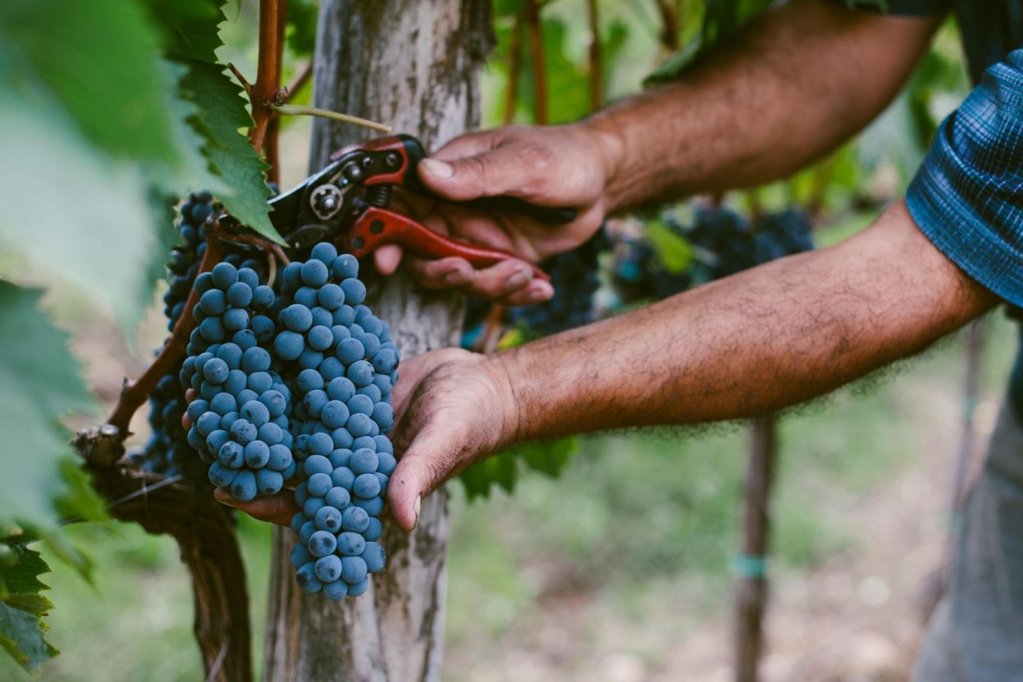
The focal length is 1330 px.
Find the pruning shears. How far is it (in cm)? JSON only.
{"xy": [370, 213], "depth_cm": 84.4}
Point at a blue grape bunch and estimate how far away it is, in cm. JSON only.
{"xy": [337, 420], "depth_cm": 72.5}
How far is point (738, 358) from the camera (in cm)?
89.7
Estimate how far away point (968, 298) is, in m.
0.902
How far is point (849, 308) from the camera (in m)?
0.897
